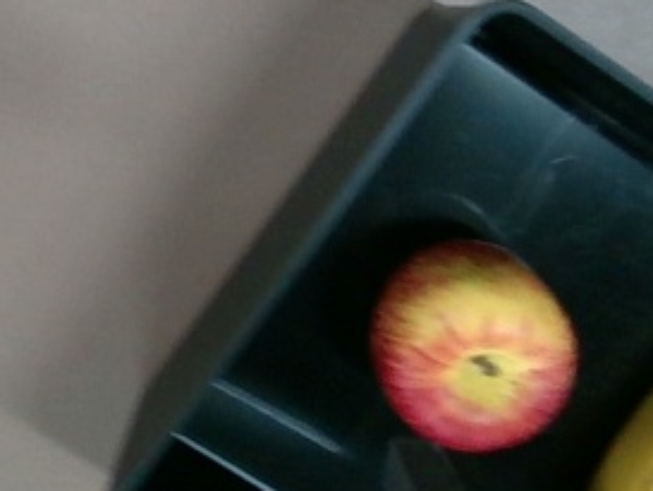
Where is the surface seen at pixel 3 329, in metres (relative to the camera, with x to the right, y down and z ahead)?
(-0.142, 0.038, 0.400)

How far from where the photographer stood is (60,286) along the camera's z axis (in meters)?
0.395

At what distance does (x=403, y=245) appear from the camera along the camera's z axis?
40.1 cm

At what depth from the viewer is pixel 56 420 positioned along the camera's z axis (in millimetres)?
417

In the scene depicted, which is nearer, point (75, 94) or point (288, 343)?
point (75, 94)

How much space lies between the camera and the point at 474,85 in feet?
1.248

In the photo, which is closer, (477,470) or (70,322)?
(70,322)

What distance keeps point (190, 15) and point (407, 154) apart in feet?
0.345

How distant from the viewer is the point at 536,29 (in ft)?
0.926

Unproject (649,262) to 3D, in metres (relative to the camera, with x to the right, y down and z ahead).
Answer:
(0.132, 0.005, 0.414)

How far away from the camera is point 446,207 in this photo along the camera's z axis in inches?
15.62

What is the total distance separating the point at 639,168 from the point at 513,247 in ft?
0.194

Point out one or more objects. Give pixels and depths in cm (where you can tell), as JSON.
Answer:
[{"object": "box", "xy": [276, 286]}, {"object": "apple", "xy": [472, 346], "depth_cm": 34.5}]

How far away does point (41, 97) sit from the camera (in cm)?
36.6

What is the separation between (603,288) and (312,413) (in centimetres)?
13.4

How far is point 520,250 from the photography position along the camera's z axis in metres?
0.406

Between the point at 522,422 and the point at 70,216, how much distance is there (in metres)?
0.194

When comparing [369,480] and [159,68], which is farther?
[369,480]
